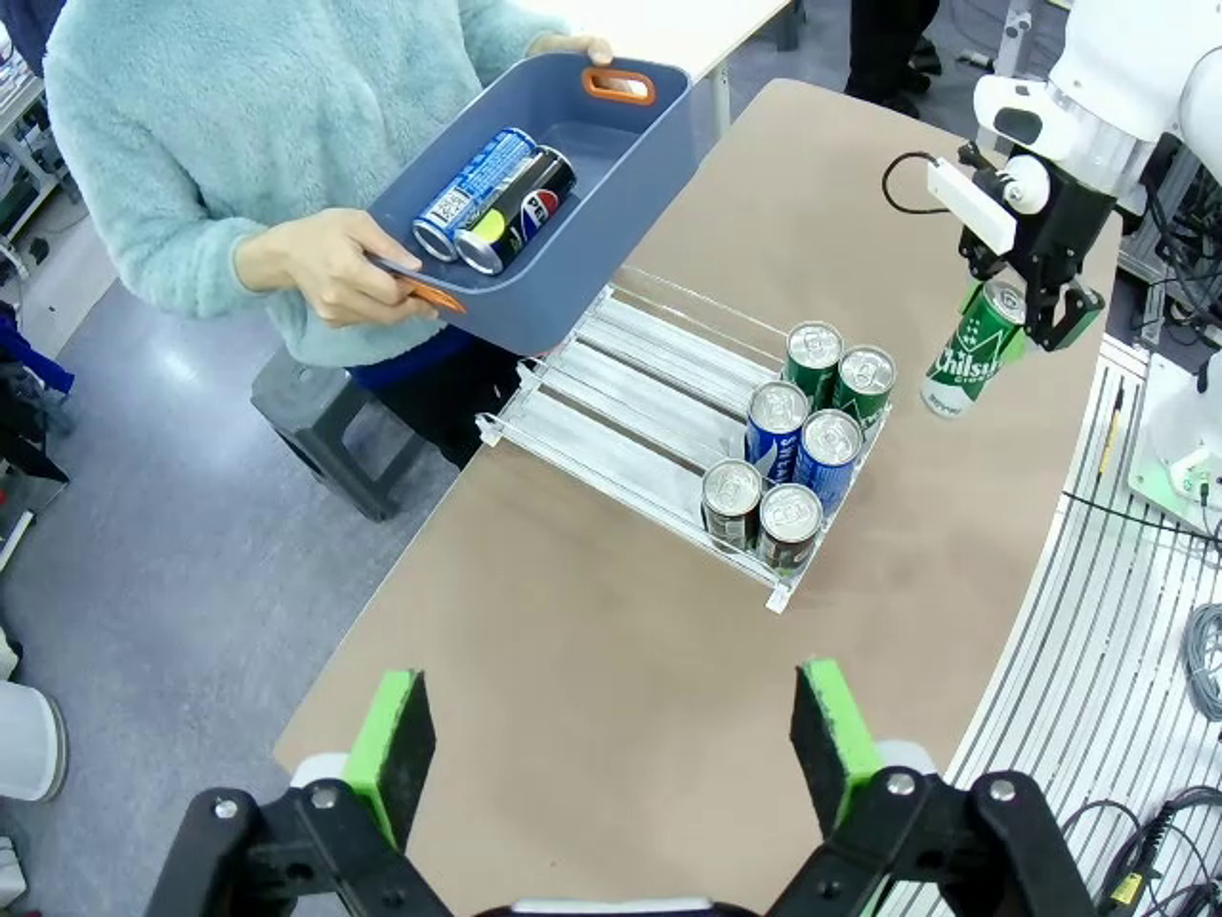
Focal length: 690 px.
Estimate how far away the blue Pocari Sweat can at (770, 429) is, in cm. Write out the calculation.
Real span ≈ 4.6 cm
Edges: (746, 424), (798, 436)
Span in the image = √((798 - 746)² + (436 - 424)²) = 53 px
Distance from the camera = focal length × real span / span in the image = 690 × 4.6 / 53 = 59.9 cm
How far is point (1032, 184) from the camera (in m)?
0.35
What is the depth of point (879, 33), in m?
1.68
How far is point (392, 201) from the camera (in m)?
0.56
